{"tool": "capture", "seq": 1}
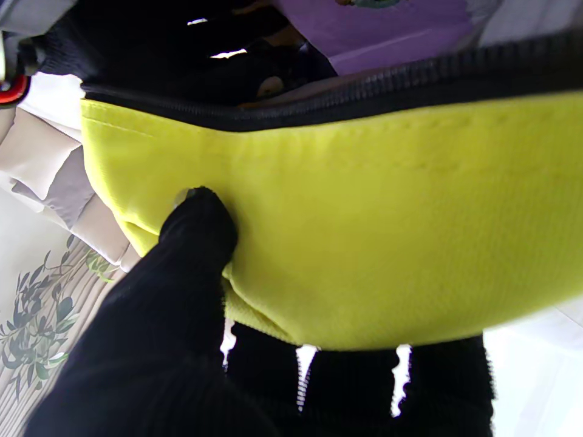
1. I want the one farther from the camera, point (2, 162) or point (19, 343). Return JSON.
{"answer": "point (2, 162)"}
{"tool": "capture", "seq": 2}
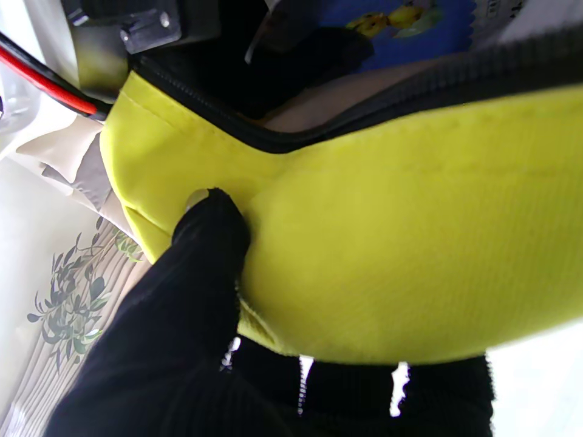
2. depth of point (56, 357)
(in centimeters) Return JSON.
{"answer_cm": 69.8}
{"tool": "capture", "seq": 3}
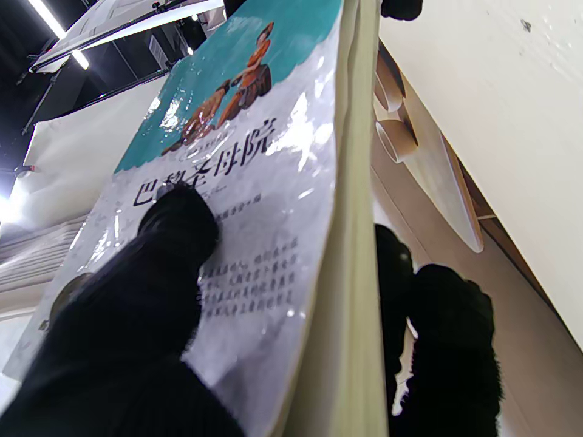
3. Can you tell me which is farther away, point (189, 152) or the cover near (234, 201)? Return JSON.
{"answer": "point (189, 152)"}
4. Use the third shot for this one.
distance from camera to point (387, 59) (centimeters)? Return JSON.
{"answer_cm": 84.9}
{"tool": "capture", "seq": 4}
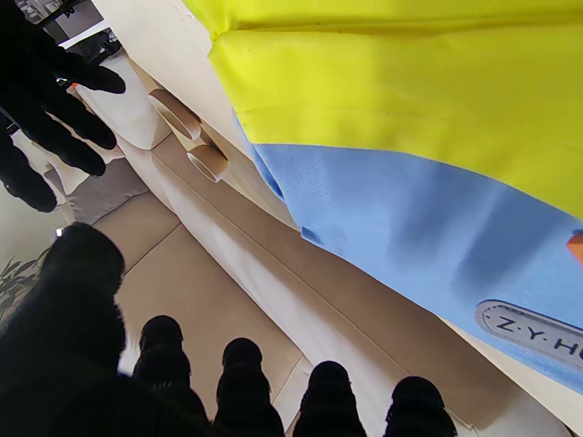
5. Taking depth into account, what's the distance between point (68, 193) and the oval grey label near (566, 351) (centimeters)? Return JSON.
{"answer_cm": 92.5}
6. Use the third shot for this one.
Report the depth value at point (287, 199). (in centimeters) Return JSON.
{"answer_cm": 9.5}
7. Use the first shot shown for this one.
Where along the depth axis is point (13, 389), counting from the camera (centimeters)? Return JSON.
{"answer_cm": 63.7}
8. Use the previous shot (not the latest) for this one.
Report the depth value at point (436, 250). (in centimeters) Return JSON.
{"answer_cm": 56.5}
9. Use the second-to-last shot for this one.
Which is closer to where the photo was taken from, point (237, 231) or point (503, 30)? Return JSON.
{"answer": "point (237, 231)"}
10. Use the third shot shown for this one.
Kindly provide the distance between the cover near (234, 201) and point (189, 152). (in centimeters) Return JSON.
{"answer_cm": 5.4}
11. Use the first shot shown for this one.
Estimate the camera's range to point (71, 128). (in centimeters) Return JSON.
{"answer_cm": 84.7}
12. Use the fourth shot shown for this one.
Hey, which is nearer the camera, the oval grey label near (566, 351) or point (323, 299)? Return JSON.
{"answer": "oval grey label near (566, 351)"}
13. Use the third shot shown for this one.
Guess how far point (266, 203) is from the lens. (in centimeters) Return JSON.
{"answer_cm": 9.8}
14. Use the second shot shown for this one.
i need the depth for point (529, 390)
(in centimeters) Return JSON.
{"answer_cm": 46.4}
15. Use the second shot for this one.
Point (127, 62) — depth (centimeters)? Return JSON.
{"answer_cm": 11.9}
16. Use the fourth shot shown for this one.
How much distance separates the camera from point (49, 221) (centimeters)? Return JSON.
{"answer_cm": 72.9}
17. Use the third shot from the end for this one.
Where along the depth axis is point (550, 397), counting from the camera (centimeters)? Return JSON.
{"answer_cm": 45.8}
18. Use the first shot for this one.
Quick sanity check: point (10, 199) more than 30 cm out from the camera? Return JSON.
{"answer": true}
